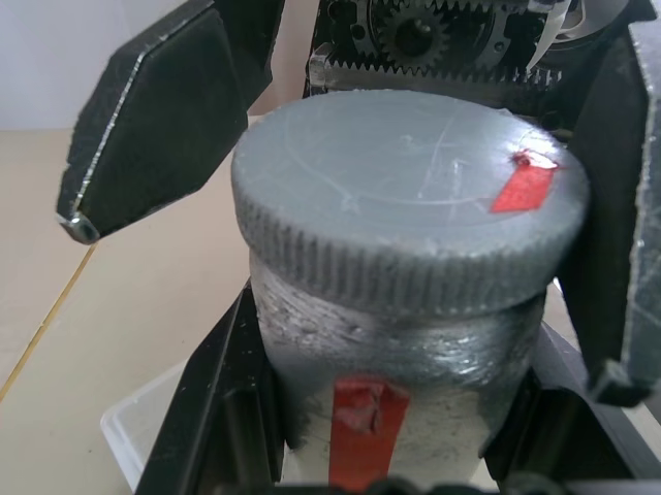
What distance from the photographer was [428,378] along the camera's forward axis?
0.054 metres

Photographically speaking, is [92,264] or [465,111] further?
[92,264]

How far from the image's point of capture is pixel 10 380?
10.46 inches

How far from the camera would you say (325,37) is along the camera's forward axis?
9.3 centimetres

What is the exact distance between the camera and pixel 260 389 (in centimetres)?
6.0

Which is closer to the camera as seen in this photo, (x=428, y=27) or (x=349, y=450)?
(x=349, y=450)

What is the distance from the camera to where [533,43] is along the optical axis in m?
0.084

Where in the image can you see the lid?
(408, 190)

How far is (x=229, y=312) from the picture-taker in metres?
0.074

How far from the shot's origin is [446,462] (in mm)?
64

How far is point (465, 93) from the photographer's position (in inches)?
3.56

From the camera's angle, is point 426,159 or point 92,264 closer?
point 426,159

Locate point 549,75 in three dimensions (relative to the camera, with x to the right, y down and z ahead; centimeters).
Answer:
(4.6, -3.6, 8.4)

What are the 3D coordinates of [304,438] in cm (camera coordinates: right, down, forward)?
(-0.4, 3.1, 6.6)

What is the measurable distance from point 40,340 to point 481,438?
12.95 inches

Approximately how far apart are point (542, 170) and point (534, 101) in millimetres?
39

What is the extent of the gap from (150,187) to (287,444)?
0.050m
